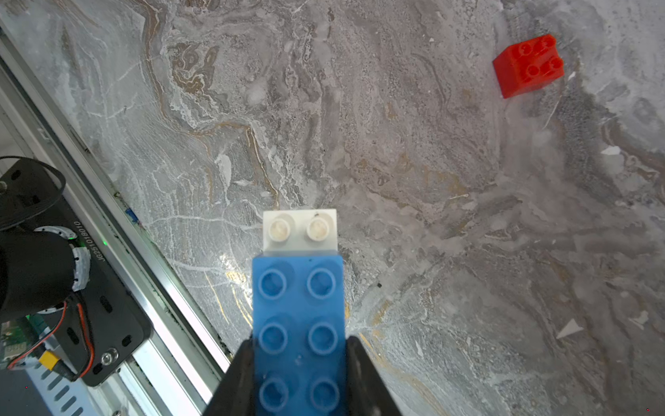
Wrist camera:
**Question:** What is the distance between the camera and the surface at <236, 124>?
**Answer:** 0.227m

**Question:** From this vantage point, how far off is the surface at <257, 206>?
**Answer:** 0.224m

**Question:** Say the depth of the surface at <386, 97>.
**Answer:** 0.231m

